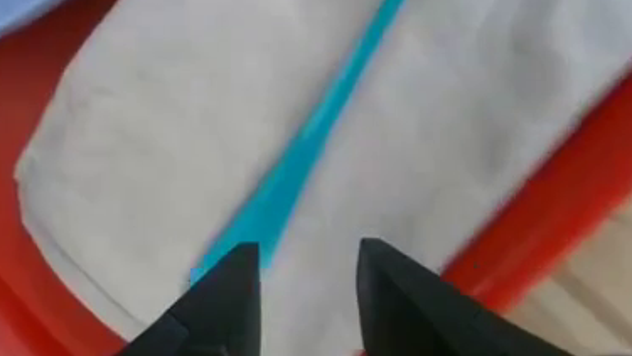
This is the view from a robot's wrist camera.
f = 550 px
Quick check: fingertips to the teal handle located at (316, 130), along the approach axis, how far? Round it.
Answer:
About 0.06 m, forward only.
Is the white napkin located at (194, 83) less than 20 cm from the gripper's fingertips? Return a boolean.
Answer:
True
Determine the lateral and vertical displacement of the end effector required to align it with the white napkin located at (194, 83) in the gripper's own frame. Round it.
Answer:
Shift 0.03 m to the left and 0.02 m up.
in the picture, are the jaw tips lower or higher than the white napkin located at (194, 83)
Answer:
The jaw tips are lower in the picture.
